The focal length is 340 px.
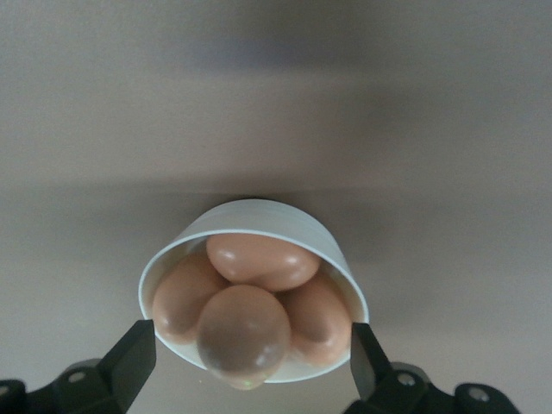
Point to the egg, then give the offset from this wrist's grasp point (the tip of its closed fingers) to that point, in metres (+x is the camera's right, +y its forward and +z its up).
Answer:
[243, 335], offset (-0.004, -0.023, 0.006)

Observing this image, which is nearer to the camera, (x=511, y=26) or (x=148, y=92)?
(x=511, y=26)

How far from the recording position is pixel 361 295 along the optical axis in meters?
0.158

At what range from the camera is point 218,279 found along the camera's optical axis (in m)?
0.175

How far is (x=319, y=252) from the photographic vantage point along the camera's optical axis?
0.145 m

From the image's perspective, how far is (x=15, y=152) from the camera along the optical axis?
182 mm

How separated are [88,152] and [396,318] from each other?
216mm

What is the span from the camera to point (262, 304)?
0.480 feet

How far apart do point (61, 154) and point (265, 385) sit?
0.779 ft

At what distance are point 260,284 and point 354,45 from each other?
11.6 centimetres

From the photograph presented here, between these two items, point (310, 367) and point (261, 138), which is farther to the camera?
point (310, 367)

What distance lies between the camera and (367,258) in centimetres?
20.0

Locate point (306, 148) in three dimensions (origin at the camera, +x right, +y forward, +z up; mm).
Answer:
(14, 165, 29)

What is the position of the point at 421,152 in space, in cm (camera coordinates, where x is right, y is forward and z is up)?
(6.9, 16.1, 2.7)

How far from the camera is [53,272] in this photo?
0.765 feet

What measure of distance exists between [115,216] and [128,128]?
6.0 centimetres

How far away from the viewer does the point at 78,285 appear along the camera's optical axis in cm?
23.8

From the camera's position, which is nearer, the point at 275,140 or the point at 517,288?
the point at 275,140
